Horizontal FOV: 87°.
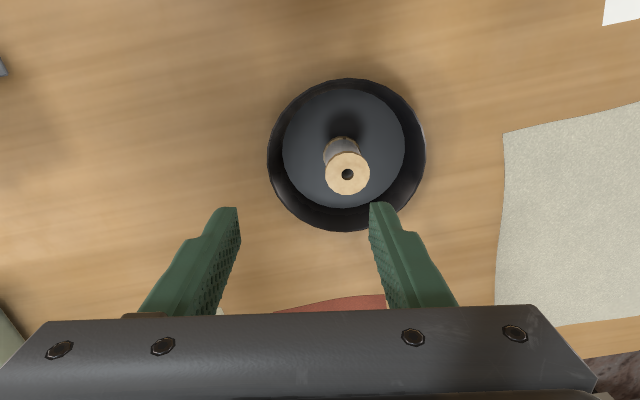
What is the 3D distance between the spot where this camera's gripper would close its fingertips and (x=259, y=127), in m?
0.141

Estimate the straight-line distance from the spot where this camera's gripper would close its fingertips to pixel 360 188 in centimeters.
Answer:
9.0

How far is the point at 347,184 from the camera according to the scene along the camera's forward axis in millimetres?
241

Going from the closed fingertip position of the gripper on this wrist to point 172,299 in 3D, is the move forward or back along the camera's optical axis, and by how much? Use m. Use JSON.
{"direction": "back", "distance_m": 0.065}

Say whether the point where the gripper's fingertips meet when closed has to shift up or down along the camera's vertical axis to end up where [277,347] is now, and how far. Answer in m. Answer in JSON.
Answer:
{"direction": "down", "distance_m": 0.018}

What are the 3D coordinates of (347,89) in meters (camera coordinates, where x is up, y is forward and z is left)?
(0.087, 0.264, -0.022)

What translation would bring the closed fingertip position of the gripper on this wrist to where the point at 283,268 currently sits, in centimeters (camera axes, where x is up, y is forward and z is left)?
(-5.7, 17.1, 2.9)

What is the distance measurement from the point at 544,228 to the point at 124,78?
0.391 m

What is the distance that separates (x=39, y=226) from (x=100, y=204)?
0.065 metres

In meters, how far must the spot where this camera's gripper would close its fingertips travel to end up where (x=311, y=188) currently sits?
0.135

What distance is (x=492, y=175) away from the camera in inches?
11.78

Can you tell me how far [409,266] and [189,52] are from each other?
0.233 m

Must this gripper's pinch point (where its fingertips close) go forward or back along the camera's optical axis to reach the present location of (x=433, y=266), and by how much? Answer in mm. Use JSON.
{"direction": "back", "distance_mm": 53}

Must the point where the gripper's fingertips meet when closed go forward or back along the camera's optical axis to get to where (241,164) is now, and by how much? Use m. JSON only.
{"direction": "forward", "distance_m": 0.126}

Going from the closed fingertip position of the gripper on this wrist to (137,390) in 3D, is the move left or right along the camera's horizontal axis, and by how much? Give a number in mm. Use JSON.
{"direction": "left", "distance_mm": 24}

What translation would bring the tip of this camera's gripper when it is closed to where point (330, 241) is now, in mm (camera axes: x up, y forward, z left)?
(-29, 160, -18)

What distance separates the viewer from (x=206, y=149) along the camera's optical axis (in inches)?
11.16

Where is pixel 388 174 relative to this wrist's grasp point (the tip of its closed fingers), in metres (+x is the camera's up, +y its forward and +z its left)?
(0.033, 0.130, -0.068)

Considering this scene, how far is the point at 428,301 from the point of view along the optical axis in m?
0.095

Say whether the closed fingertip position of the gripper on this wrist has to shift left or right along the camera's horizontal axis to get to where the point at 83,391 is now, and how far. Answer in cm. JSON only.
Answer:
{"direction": "left", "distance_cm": 3.4}
